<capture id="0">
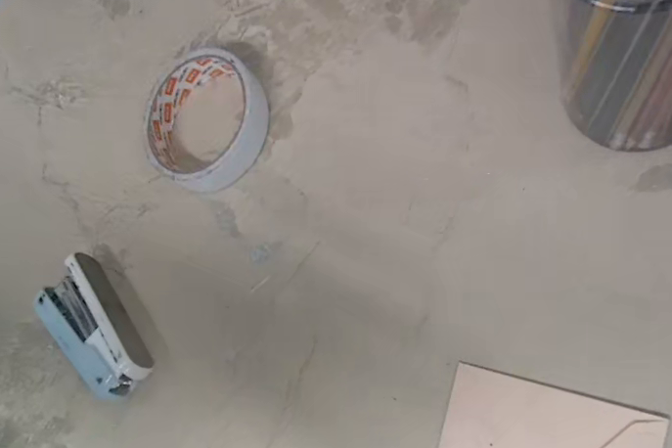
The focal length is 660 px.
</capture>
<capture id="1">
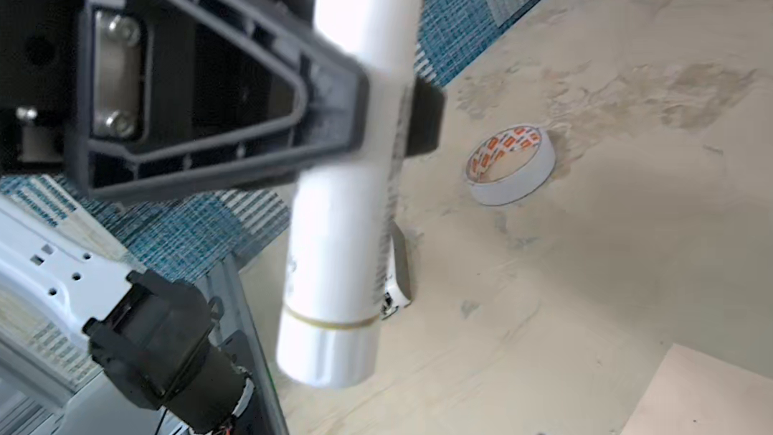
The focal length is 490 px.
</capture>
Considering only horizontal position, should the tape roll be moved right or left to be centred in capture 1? left
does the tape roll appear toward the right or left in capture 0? left
